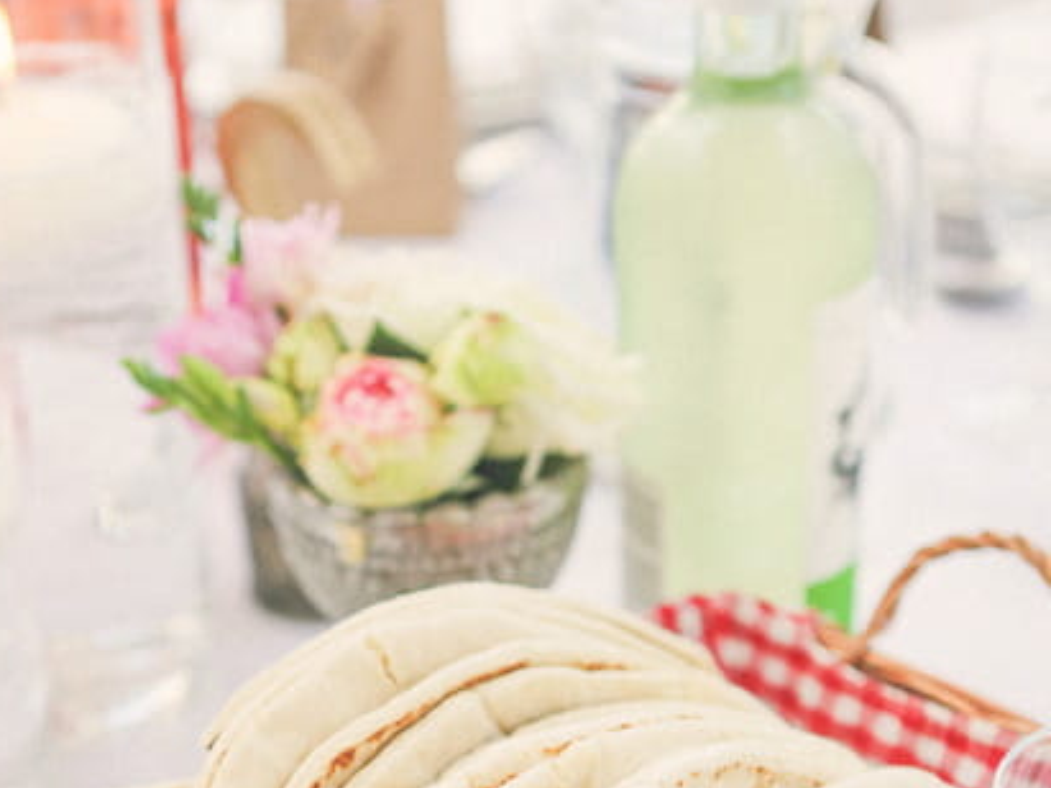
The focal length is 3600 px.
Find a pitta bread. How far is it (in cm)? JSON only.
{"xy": [374, 681], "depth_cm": 110.4}
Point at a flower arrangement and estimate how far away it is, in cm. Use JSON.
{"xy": [382, 362], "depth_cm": 126.5}
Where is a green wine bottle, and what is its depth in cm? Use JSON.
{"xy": [750, 249], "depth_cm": 126.2}
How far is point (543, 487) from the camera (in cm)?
127.8
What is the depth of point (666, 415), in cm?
130.9
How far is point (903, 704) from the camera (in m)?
1.216
